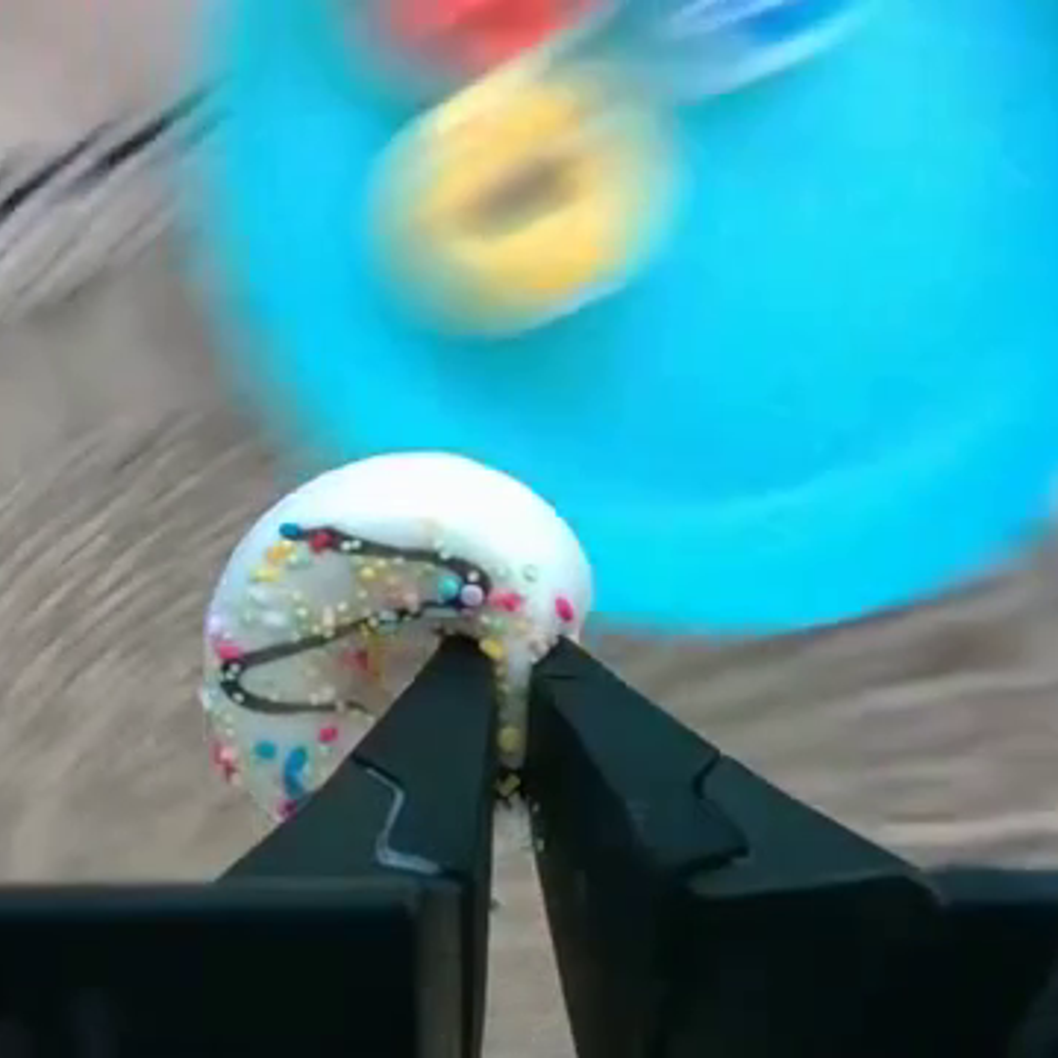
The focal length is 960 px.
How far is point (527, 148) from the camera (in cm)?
18.4
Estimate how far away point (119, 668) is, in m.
0.215
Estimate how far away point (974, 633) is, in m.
0.210
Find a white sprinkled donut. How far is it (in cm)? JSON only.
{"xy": [389, 639], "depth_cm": 10.3}
